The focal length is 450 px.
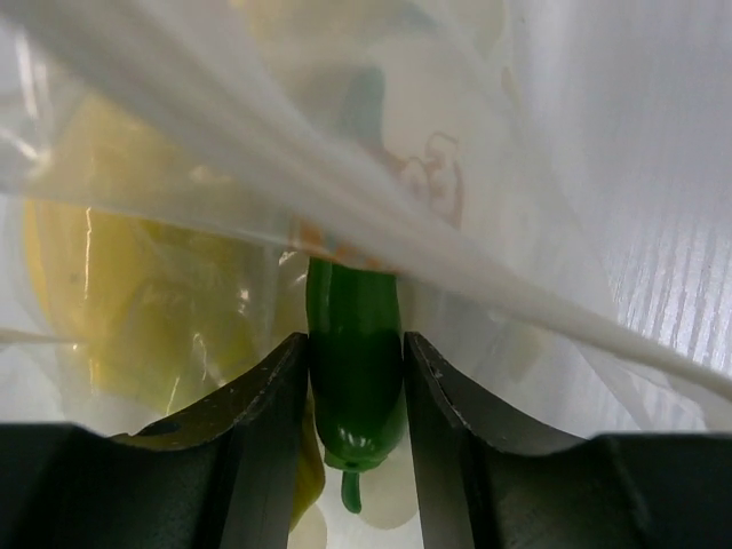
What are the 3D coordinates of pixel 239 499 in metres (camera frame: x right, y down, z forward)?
(-0.019, 0.033, 0.066)

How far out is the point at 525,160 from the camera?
141mm

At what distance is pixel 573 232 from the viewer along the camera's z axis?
0.138 metres

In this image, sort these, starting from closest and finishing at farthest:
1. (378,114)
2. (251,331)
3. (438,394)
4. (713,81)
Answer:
(438,394) → (713,81) → (378,114) → (251,331)

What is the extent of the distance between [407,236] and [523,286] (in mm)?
41

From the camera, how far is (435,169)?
15.0 centimetres

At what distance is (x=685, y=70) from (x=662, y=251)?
5.1 centimetres

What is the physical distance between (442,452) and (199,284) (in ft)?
0.413

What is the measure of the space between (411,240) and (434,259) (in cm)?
1.0

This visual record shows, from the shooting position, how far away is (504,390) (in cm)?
14.9

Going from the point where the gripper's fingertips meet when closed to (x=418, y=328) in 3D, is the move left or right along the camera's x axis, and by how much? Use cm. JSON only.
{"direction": "right", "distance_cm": 2.2}

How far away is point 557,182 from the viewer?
138 millimetres

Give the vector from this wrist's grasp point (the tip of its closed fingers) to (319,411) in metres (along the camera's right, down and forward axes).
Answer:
(-0.011, 0.021, -0.011)

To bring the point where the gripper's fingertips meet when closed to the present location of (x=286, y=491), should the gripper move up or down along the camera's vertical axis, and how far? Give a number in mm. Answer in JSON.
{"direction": "down", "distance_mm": 30}

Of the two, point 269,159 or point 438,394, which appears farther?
point 269,159

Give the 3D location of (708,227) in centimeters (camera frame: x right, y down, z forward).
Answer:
(9.7, -1.5, 12.6)

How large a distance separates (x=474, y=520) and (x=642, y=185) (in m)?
0.114

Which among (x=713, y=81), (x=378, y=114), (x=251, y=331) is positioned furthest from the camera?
(x=251, y=331)

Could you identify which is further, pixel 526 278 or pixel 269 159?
pixel 269 159

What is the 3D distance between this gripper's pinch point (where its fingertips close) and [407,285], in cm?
2.7

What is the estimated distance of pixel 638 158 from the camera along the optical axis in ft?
0.427

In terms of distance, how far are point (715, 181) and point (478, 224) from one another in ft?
0.216

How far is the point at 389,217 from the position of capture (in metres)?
0.156

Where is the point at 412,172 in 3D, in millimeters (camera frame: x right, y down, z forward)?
(16, -36, 153)

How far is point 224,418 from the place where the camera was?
0.256ft

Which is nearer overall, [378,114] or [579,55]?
[579,55]

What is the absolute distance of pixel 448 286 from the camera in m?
0.151
